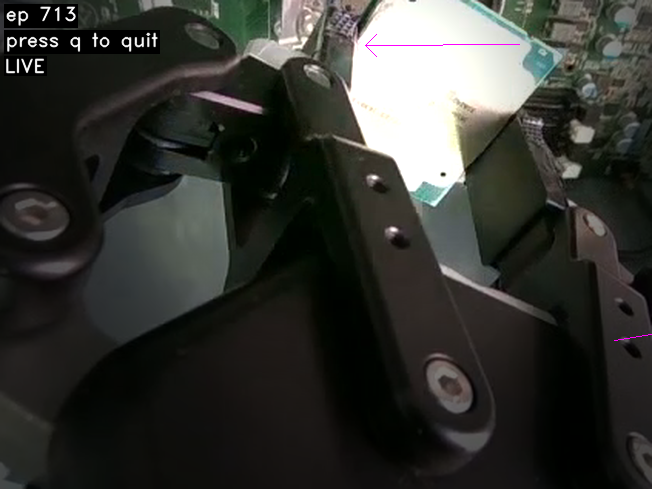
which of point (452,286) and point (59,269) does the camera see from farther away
point (452,286)

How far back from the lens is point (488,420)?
roughly 6.6 centimeters

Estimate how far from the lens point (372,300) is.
roughly 7.2 centimeters

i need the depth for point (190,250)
roughly 25.3 centimeters

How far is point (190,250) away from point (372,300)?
roughly 19.0 centimeters

